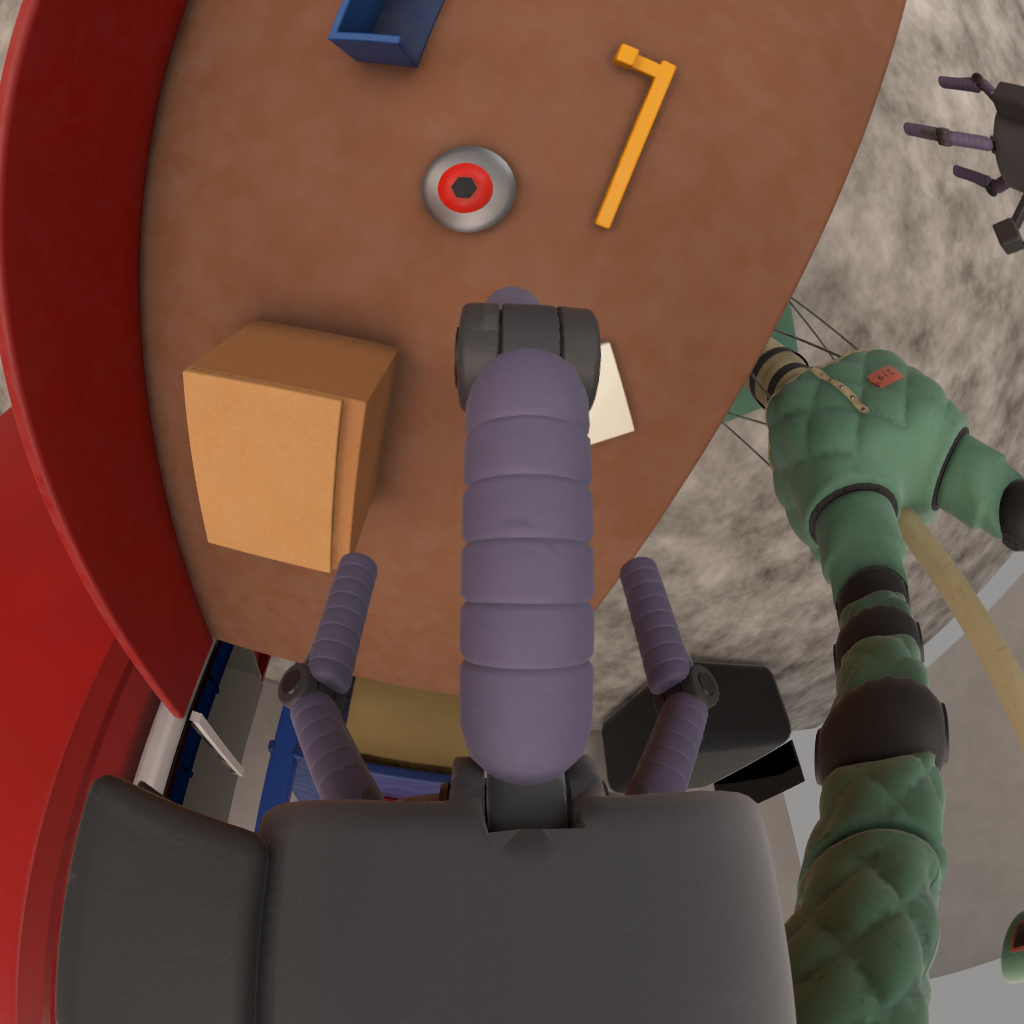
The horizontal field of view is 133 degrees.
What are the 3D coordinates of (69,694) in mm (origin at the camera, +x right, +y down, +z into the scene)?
(-933, 385, 529)

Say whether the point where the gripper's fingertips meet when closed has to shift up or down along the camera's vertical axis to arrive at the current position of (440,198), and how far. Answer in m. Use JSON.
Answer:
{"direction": "up", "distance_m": 0.272}

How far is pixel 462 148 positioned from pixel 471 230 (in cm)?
8.6

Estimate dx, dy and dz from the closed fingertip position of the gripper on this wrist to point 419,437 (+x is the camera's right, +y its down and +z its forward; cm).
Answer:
(-11.0, -8.9, 39.5)

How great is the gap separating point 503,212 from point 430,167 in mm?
85

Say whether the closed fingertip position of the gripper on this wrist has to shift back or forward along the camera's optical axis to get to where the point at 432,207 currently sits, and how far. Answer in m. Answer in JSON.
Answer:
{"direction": "forward", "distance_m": 0.213}

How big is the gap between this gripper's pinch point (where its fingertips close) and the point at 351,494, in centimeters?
31.3

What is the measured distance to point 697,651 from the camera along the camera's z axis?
2544mm

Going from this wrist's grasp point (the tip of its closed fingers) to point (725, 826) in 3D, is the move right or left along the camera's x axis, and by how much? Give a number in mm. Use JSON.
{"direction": "right", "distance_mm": 26}

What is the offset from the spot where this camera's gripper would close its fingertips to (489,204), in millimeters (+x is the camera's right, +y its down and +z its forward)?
(-18, -287, 213)

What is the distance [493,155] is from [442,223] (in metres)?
0.08

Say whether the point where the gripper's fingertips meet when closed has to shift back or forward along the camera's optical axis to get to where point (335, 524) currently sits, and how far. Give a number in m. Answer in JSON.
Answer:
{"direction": "forward", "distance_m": 0.298}

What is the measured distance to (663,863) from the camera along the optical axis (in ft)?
0.10

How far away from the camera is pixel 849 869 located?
100 millimetres

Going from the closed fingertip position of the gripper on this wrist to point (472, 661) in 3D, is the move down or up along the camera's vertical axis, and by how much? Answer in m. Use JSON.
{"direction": "down", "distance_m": 0.017}

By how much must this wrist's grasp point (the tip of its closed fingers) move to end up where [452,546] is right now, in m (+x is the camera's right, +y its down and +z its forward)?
(-0.085, 0.054, 0.516)

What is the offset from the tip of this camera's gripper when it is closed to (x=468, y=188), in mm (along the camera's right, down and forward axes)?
(-34, -269, 168)

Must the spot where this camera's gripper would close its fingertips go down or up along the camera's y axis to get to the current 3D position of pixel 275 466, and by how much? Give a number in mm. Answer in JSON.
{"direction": "up", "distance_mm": 40}

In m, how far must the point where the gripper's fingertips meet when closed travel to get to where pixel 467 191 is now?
0.32

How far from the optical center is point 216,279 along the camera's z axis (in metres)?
0.37
